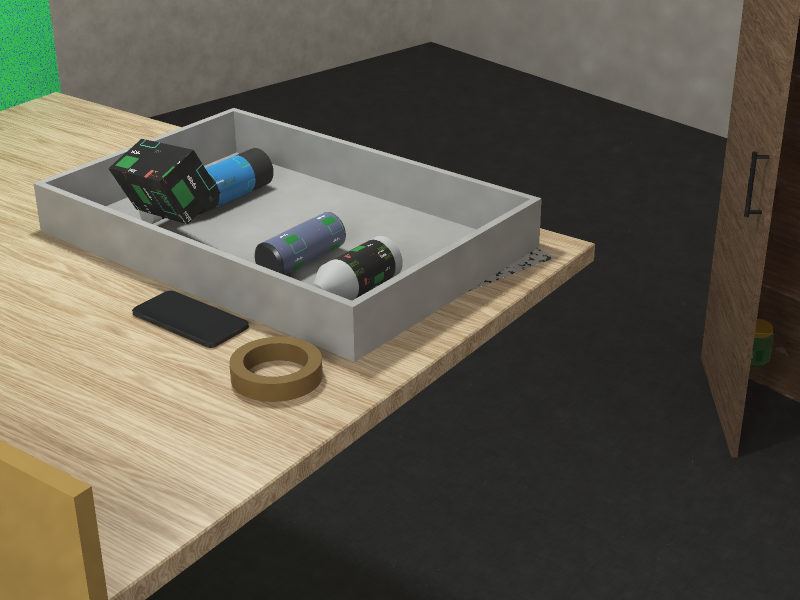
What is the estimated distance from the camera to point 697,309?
3.612m

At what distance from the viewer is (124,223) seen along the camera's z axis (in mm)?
1740

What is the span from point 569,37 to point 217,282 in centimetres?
380.8

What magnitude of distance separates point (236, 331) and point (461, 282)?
0.301 m

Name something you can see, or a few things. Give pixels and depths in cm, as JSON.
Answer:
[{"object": "bottle", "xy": [360, 268], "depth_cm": 165.1}]

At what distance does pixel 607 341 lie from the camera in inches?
136.15

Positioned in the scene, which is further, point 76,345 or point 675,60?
point 675,60

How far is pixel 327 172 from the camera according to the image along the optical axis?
6.628 feet

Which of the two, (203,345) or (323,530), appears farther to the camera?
(323,530)

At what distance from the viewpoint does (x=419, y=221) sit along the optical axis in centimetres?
189.4

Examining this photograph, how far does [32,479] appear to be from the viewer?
3.662 ft

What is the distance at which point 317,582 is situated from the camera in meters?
2.610

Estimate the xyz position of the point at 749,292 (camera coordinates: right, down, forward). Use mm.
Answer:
(762, -16, 2820)

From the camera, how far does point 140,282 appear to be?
173.5 centimetres

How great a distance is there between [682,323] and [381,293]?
2.147 metres

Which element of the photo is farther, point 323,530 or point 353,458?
point 353,458

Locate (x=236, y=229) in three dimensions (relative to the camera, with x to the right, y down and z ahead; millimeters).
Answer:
(-237, -102, 1874)

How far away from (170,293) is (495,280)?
16.93 inches
